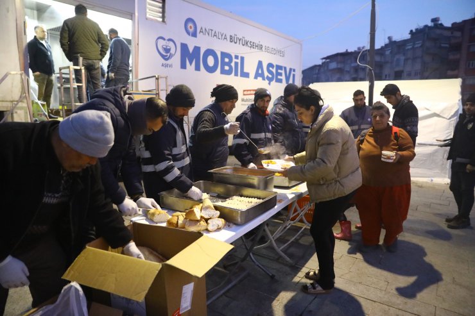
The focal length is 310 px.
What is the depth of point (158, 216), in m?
2.170
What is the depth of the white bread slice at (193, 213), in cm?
204.3
